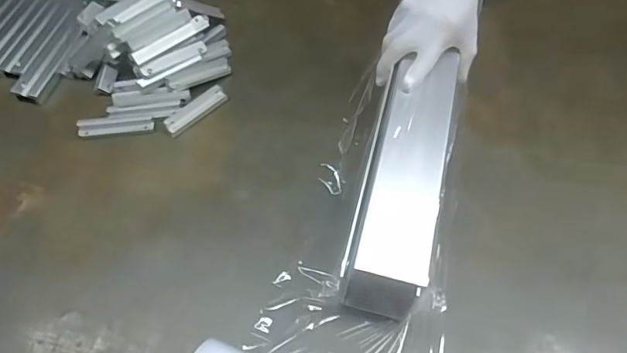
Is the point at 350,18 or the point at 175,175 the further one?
the point at 350,18

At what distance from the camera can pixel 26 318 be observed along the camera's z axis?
534mm

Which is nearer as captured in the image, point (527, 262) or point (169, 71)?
point (527, 262)

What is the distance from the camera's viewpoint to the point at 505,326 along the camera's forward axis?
0.536 metres

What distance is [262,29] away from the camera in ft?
2.660

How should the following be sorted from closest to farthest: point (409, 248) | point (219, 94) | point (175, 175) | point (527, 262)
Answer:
1. point (409, 248)
2. point (527, 262)
3. point (175, 175)
4. point (219, 94)

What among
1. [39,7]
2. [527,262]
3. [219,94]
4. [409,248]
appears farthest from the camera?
[39,7]

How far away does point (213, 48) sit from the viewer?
0.721m

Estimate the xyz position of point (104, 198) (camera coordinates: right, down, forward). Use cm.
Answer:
(-26.6, 2.8, 61.1)

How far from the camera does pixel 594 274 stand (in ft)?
1.849

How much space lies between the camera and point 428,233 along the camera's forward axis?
49.3 cm

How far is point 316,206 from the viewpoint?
2.009 ft

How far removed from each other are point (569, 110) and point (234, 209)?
1.668 ft

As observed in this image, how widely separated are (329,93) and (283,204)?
200mm

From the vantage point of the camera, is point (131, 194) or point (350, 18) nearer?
point (131, 194)

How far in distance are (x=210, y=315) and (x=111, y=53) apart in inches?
15.55

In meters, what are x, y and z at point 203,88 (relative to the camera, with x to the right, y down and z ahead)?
(-0.159, -0.127, 0.697)

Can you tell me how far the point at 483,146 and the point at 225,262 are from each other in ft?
1.261

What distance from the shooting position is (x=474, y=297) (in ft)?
1.798

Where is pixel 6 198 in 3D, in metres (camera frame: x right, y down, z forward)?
(-0.388, 0.028, 0.607)

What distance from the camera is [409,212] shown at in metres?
0.506

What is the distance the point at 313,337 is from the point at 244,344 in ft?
0.248

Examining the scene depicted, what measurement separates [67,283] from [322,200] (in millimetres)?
315
